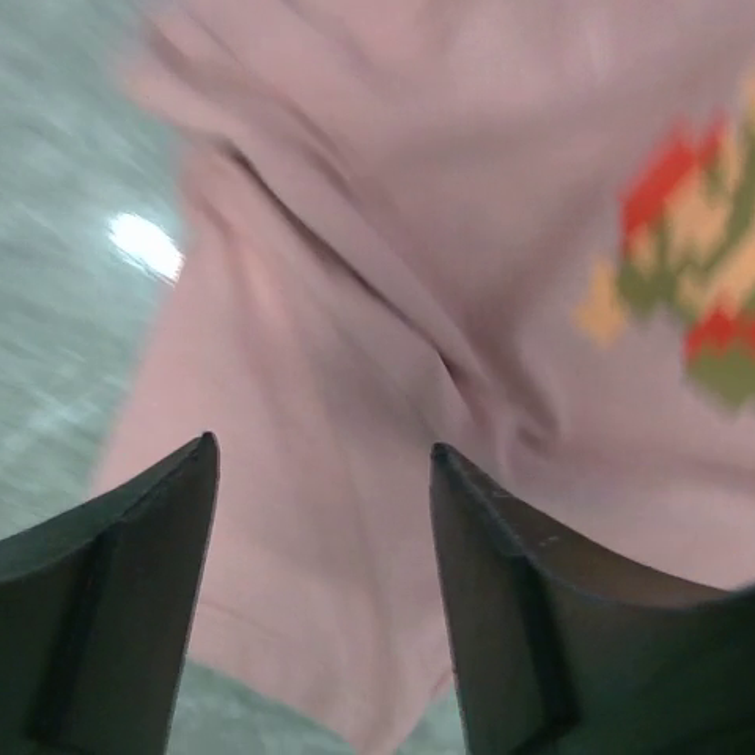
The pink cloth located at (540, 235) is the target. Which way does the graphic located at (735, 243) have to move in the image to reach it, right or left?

left

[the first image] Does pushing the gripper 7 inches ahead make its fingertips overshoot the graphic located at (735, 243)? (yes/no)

yes

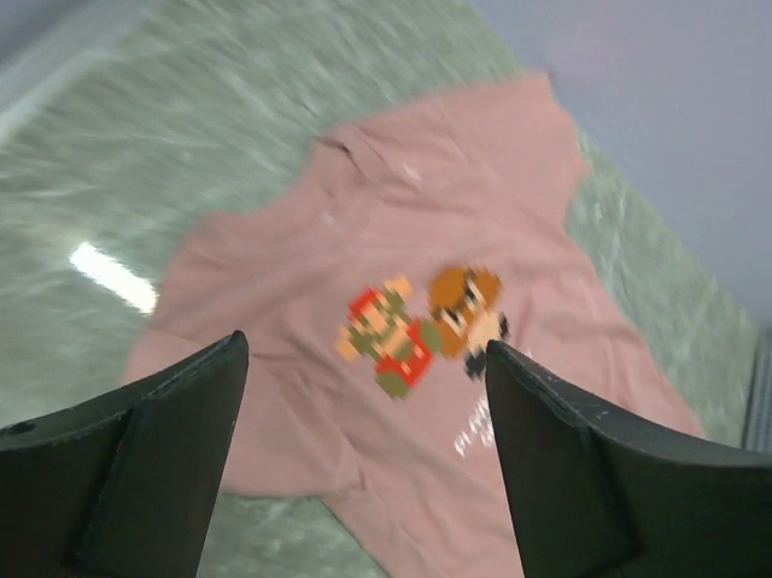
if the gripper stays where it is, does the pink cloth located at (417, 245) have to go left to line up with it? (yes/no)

yes

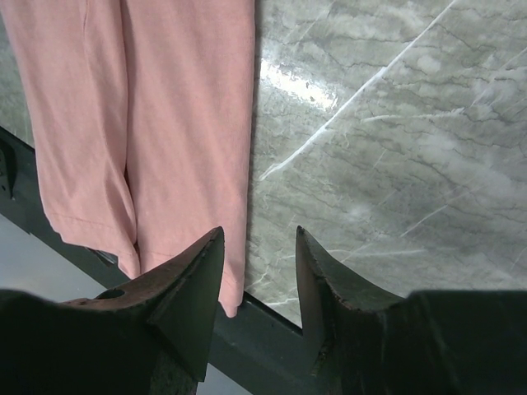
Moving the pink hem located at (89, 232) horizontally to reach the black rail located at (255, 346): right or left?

right

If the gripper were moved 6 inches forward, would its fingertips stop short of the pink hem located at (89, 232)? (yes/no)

no

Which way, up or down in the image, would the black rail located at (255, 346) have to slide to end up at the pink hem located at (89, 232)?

up

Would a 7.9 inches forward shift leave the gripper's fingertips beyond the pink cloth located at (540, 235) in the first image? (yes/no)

yes

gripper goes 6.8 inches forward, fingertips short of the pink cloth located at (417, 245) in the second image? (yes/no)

yes

